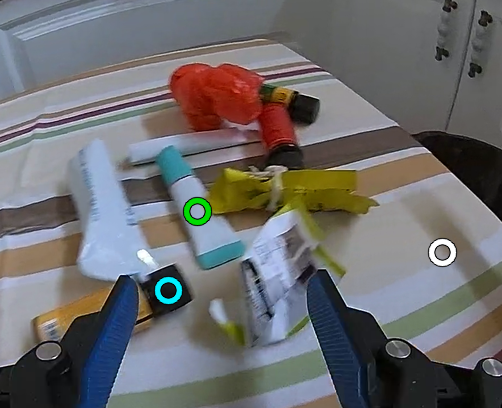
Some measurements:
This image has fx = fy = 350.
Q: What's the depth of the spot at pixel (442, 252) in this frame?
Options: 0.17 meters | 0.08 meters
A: 0.17 meters
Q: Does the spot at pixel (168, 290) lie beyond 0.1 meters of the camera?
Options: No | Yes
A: Yes
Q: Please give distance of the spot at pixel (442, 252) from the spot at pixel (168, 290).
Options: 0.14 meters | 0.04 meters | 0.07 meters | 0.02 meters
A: 0.14 meters
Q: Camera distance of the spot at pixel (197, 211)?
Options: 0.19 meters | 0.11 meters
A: 0.19 meters
